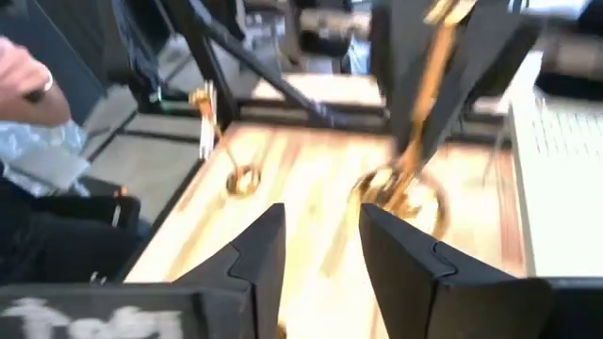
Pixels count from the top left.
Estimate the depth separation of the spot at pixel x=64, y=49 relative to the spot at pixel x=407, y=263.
2123 mm.
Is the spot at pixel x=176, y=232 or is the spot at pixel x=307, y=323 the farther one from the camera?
The spot at pixel x=176, y=232.
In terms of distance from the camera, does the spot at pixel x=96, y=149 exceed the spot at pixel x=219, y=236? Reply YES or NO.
YES.
